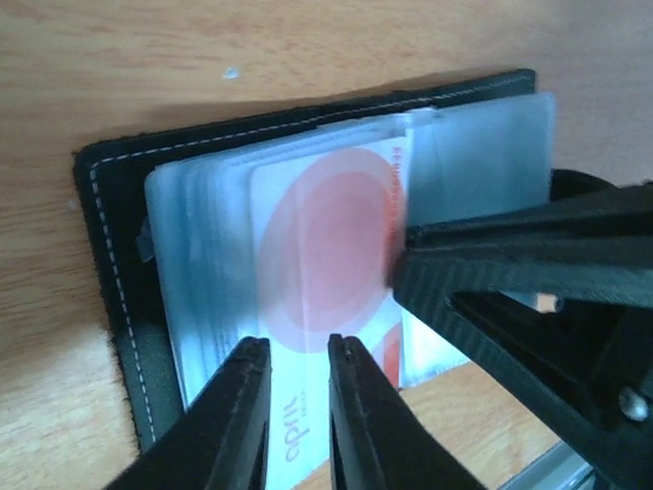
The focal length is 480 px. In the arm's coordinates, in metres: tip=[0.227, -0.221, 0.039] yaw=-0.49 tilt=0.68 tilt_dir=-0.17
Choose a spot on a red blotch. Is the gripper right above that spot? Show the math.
Red blotch: pixel (326, 247)
Where the gripper would land: (257, 328)
Error right in the image ≈ 0.022 m
Error up in the image ≈ 0.015 m
Image right, in the arm's axes = (cos(yaw), sin(yaw)) = (cos(-0.49), sin(-0.49)) = (0.882, -0.471)
Image up, in the arm's axes = (-sin(yaw), cos(yaw)) = (0.471, 0.882)
Move = error right · image right + error up · image up = 0.022 · (0.882, -0.471) + 0.015 · (0.471, 0.882) = (0.026, 0.003) m
Target = tip + move = (0.227, -0.221) + (0.026, 0.003) = (0.253, -0.218) m
Distance to move = √(0.026² + 0.003²) = 0.026 m
Lined up (within 0.02 m)? 0.026 ≥ 0.02, so no
